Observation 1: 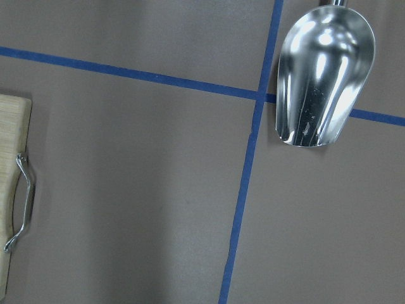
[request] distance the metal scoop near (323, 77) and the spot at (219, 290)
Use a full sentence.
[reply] Taking depth into account, the metal scoop near (323, 77) and the spot at (219, 290) are 274 mm apart.
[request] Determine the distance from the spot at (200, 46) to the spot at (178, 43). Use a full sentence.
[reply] The vector from the spot at (200, 46) to the spot at (178, 43) has a length of 25 mm.
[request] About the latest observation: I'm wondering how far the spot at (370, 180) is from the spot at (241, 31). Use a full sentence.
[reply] The estimated distance from the spot at (370, 180) to the spot at (241, 31) is 232 mm.
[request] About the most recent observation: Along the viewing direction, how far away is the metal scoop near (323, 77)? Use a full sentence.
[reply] In camera coordinates, the metal scoop near (323, 77) has a depth of 312 mm.
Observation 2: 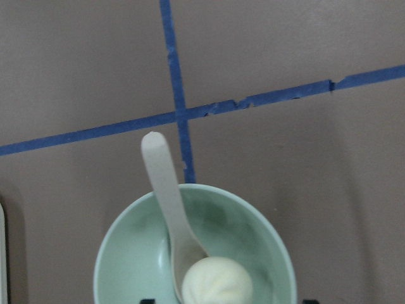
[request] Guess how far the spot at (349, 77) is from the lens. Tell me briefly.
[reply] The depth of the spot at (349, 77) is 232 mm.
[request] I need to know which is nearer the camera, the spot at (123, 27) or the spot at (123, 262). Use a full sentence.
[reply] In this photo, of the spot at (123, 27) and the spot at (123, 262), the one closer to the camera is the spot at (123, 262).
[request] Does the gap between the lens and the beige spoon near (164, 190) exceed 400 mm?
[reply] no
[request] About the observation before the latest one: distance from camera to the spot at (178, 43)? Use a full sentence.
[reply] The image puts the spot at (178, 43) at a depth of 336 mm.
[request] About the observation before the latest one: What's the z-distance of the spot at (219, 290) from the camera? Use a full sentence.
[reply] Relative to the camera, the spot at (219, 290) sits at a depth of 354 mm.
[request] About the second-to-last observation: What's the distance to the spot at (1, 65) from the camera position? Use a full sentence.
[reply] Measured from the camera, the spot at (1, 65) is 335 mm away.
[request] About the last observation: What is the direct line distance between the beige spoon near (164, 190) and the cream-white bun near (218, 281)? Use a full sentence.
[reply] Taking depth into account, the beige spoon near (164, 190) and the cream-white bun near (218, 281) are 76 mm apart.
